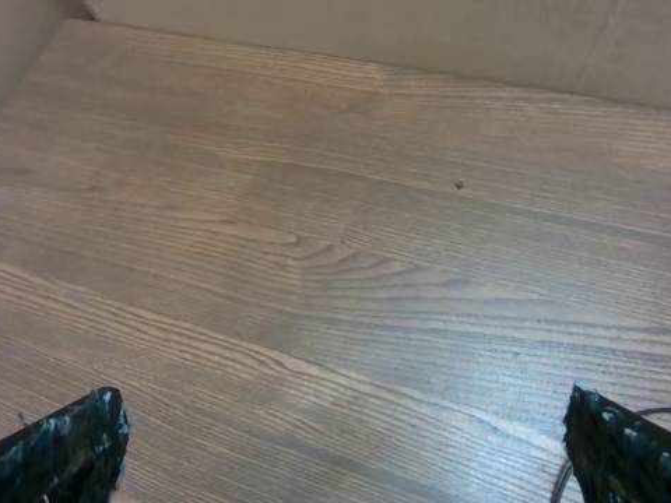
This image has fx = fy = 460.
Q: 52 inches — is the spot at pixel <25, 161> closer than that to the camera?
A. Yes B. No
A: A
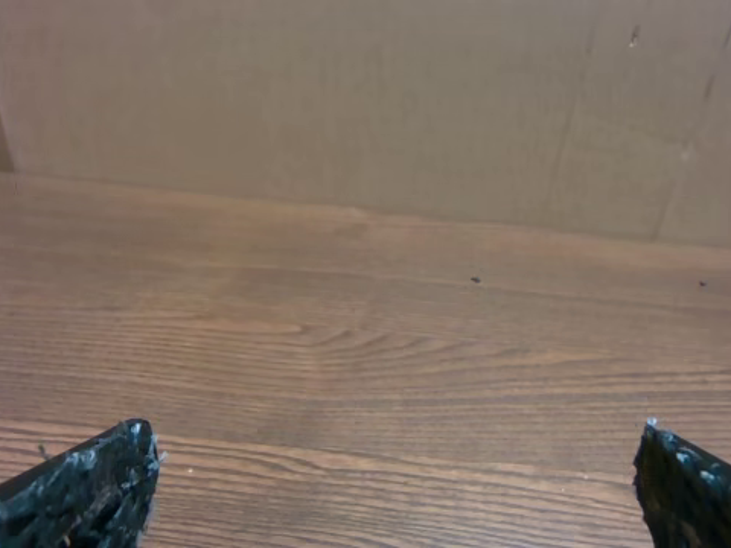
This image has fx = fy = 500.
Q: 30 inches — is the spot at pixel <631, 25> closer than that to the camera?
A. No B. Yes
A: B
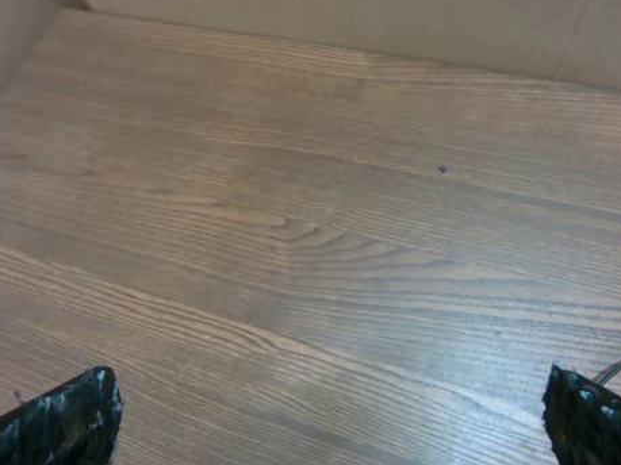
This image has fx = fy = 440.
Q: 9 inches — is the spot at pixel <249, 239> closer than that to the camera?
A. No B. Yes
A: A
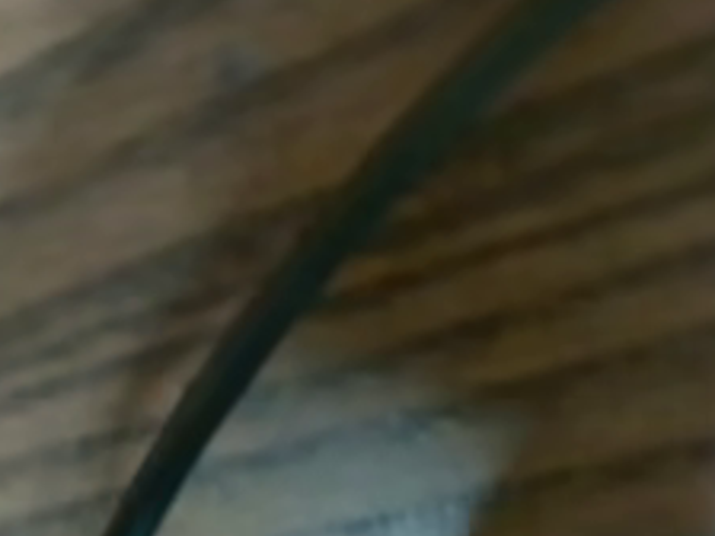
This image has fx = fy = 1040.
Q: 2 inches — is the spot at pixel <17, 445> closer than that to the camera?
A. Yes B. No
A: B
